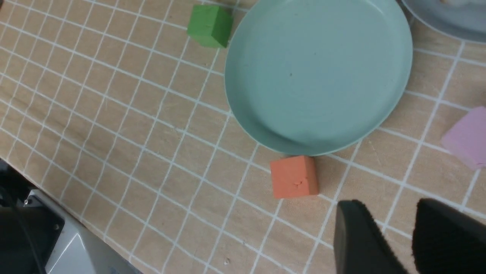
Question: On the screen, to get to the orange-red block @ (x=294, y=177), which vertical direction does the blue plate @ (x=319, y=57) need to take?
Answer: down

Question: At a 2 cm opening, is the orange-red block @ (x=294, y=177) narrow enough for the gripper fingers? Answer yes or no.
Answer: no

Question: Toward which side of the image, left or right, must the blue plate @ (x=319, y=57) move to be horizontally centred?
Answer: left

